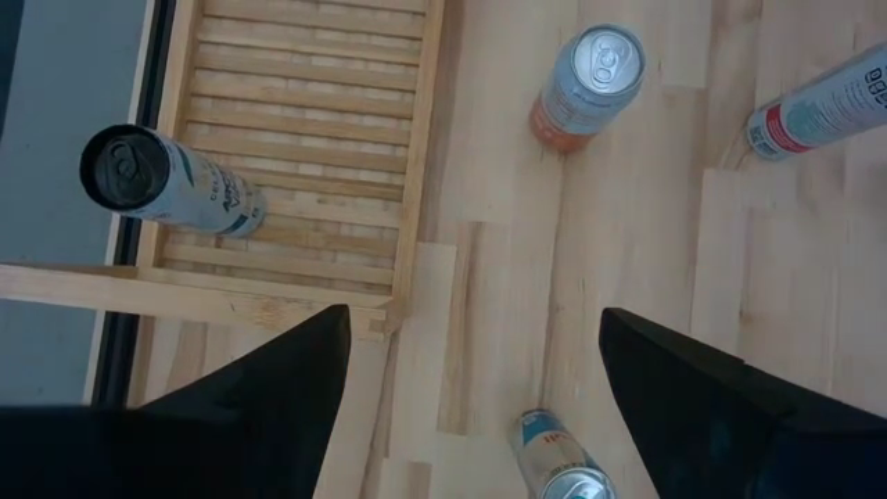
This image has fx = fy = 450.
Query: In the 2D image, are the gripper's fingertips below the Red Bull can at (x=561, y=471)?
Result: No.
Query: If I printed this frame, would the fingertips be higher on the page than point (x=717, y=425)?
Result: Yes.
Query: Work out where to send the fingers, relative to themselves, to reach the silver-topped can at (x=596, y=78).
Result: Right 9.5 cm / up 6.4 cm / forward 24.3 cm.
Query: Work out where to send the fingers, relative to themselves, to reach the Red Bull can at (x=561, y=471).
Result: Right 6.3 cm / down 17.1 cm / forward 12.3 cm.
